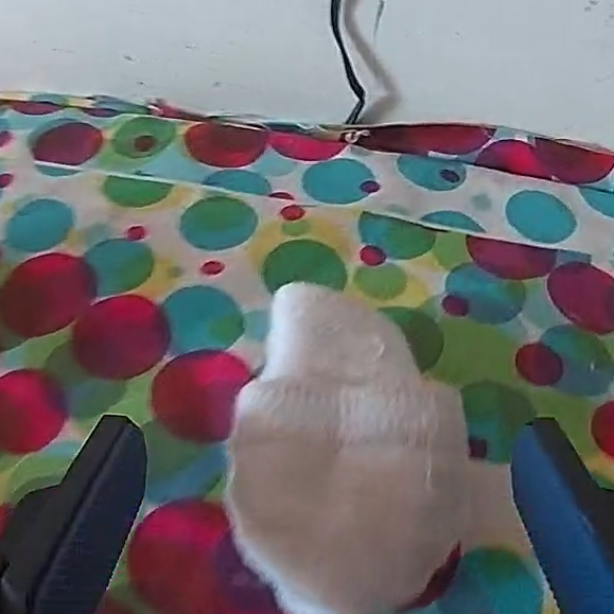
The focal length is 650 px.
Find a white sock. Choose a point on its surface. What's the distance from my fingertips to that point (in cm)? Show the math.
Where the fingertips would meet: pixel (334, 437), depth ≈ 12.9 cm
White sock: pixel (344, 503), depth ≈ 11.2 cm
Ahead = object depth - fingertip depth = 11.2 - 12.9 = -1.7 cm
Right of the fingertips ≈ 0.2 cm
Down from the fingertips ≈ 0.8 cm
Distance = sqrt(ahead^2 + right^2 + down^2) = sqrt((-1.7)^2 + 0.2^2 + 0.8^2) = 1.9 cm
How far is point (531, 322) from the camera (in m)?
0.183
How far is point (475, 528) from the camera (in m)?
0.140
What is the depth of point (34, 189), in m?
0.209
